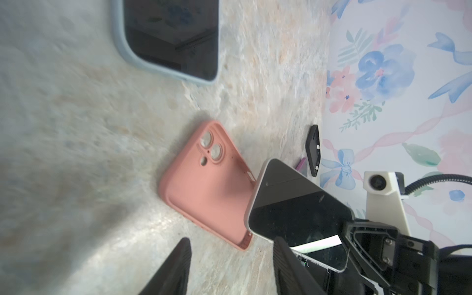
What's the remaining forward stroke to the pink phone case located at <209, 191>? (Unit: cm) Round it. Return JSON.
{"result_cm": 6}
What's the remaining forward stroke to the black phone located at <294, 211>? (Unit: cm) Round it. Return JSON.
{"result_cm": 6}
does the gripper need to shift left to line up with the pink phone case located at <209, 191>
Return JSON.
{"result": true}
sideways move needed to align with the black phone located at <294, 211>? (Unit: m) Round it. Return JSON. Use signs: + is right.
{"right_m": 0.06}
